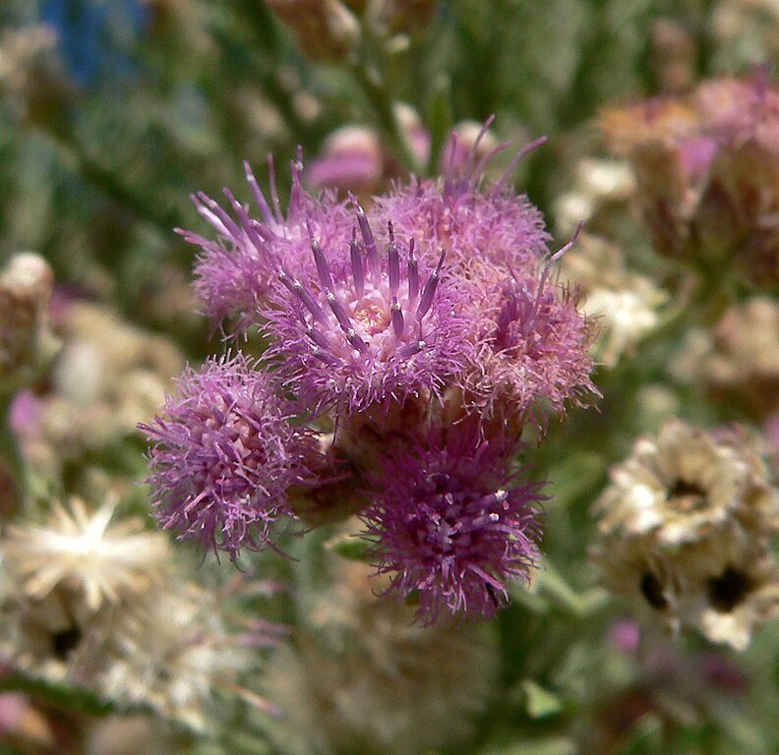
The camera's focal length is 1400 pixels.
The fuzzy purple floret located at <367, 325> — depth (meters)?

0.056 meters

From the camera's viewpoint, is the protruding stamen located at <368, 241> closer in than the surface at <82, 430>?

Yes

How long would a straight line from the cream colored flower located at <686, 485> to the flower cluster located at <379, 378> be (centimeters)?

2.0 centimeters

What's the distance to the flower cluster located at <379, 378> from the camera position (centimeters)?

5.4 centimeters

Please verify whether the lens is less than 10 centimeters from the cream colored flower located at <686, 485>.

Yes

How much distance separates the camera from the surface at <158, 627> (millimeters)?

71 millimeters

